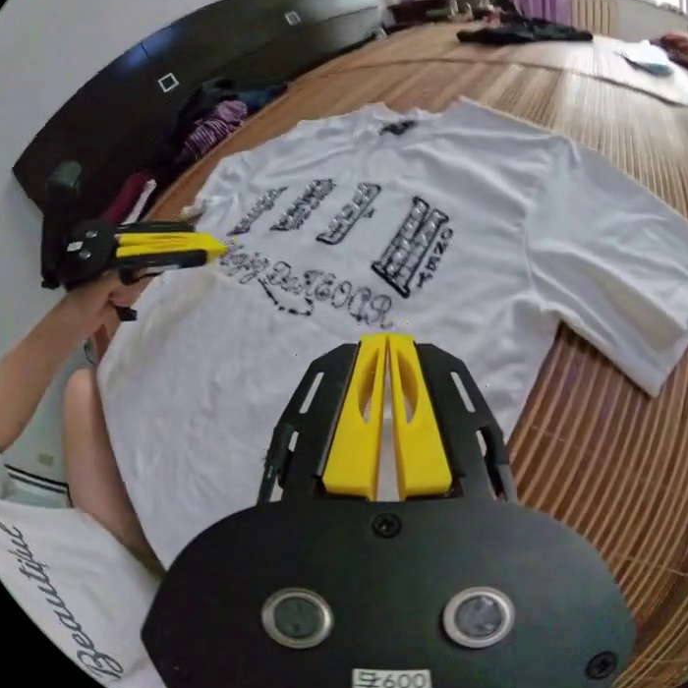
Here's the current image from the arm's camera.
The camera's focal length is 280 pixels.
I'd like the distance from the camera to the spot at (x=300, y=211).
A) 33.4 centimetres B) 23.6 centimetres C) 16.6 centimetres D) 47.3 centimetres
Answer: D) 47.3 centimetres
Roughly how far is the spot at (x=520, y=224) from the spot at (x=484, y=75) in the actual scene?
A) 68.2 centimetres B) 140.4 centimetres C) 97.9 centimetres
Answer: A) 68.2 centimetres
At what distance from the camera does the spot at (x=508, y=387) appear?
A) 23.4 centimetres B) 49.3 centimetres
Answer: A) 23.4 centimetres
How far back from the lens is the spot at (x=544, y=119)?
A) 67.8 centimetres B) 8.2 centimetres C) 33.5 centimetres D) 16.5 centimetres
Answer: C) 33.5 centimetres
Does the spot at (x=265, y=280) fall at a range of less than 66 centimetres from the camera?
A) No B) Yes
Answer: B) Yes
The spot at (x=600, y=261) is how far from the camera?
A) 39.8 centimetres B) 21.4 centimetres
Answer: B) 21.4 centimetres
